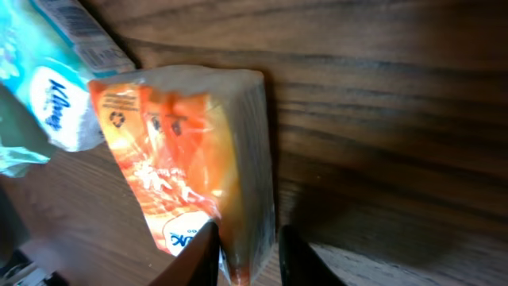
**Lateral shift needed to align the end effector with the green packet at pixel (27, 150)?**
Just about 12.5 centimetres left.

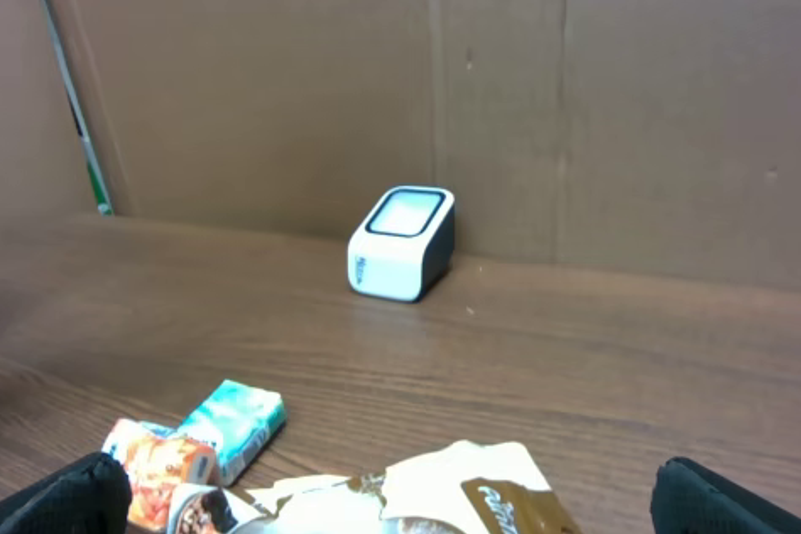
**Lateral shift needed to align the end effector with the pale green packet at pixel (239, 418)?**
Just about 10.8 centimetres left.

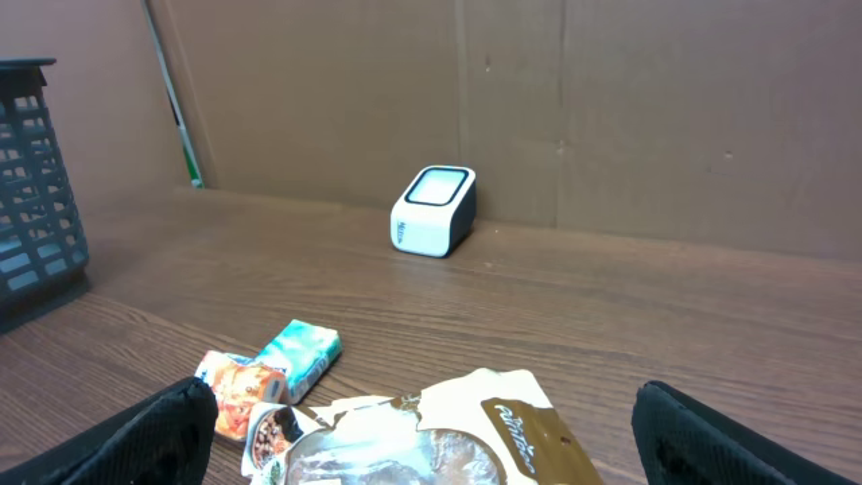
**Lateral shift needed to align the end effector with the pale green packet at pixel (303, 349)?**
Just about 10.8 centimetres left.

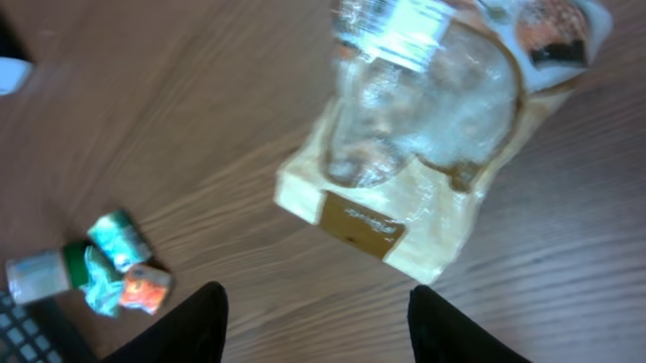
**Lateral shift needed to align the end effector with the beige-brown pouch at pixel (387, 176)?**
Just about 4.8 centimetres right.

